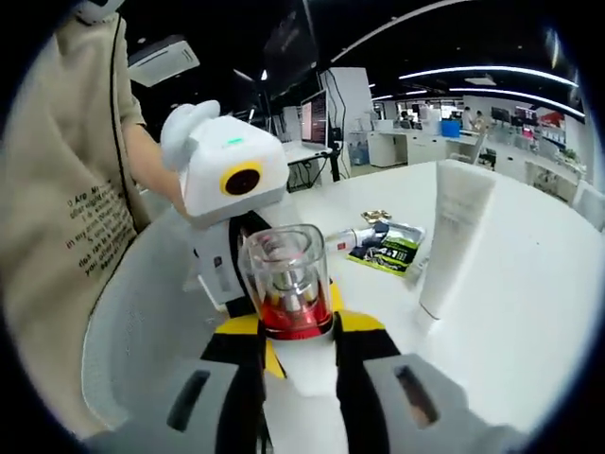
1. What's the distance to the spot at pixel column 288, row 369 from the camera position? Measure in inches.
7.2 inches.
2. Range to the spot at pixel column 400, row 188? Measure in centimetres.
59.8 centimetres.
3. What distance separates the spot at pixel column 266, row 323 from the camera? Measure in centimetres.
9.3 centimetres.
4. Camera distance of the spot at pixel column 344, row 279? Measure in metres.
0.302 metres.
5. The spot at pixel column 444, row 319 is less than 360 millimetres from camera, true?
Yes.
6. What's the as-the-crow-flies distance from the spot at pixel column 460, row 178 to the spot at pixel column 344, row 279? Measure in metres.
0.230 metres.
